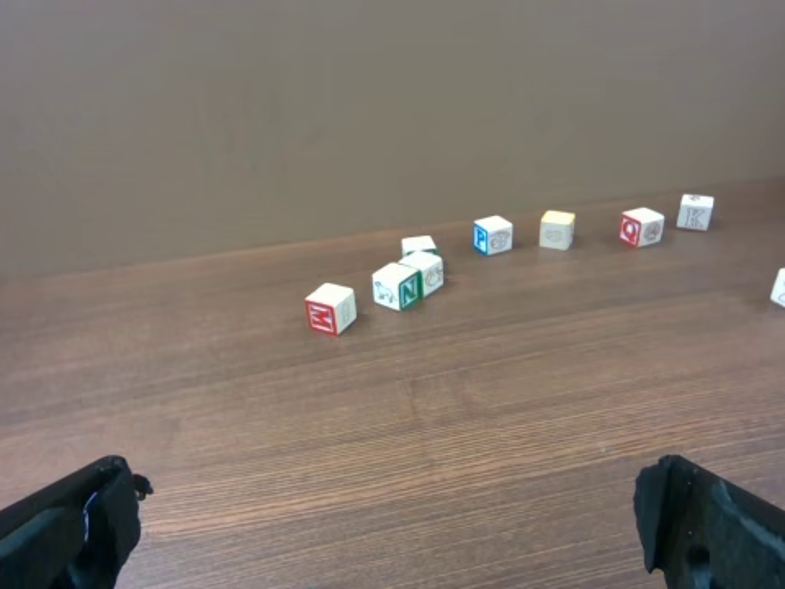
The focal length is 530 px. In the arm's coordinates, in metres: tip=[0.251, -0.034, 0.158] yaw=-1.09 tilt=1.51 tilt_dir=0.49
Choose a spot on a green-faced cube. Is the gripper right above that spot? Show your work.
Green-faced cube: at (398, 278)
Going straight down, the gripper lands: below the image
Error right in the image ≈ -0.008 m
Error up in the image ≈ 0.344 m
Image right, in the arm's axes = (cos(yaw), sin(yaw)) = (cos(-1.09), sin(-1.09)) = (0.462, -0.887)
Image up, in the arm's axes = (-sin(yaw), cos(yaw)) = (0.887, 0.462)
Move = error right × image right + error up × image up = -0.008 × (0.462, -0.887) + 0.344 × (0.887, 0.462) = (0.301, 0.166) m
Goal = tip + move = (0.251, -0.034) + (0.301, 0.166) = (0.552, 0.132) m
Distance to move = √(0.301² + 0.166²) = 0.344 m
Lined up (within 0.02 m)? 0.344 ≥ 0.02, so no
